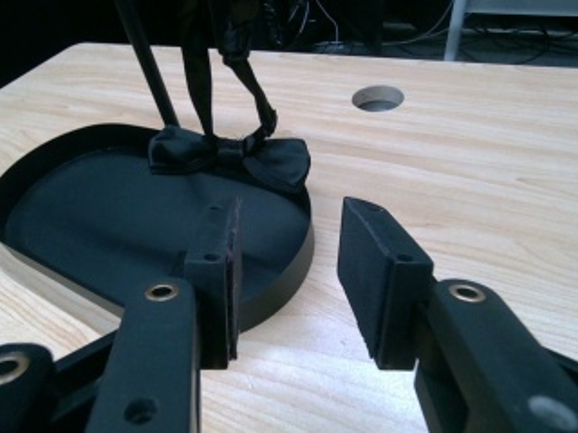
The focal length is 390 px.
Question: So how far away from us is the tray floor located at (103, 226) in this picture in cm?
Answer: 31.4 cm

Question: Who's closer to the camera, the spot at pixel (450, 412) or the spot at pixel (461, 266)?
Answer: The spot at pixel (450, 412)

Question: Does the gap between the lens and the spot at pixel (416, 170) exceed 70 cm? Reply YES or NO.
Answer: NO

